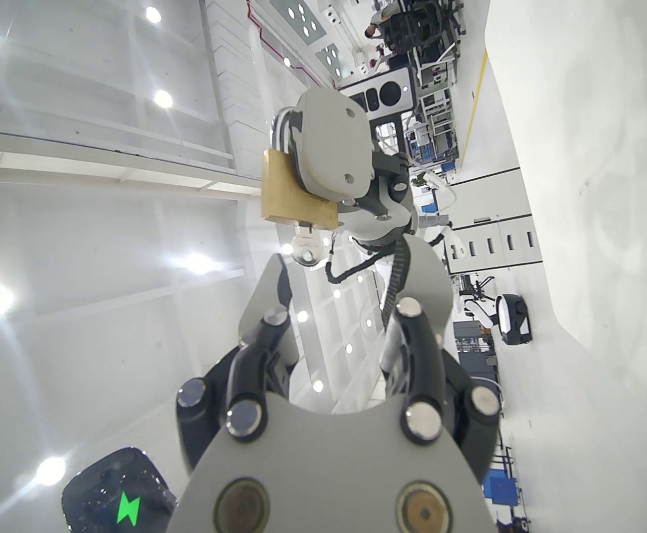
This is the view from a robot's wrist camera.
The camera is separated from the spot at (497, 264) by 6.5 feet.
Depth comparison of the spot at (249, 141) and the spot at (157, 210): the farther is the spot at (249, 141).
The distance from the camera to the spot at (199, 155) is 13.3 feet.
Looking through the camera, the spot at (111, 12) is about 10.1 feet away.
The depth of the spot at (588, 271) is 1.0 feet.
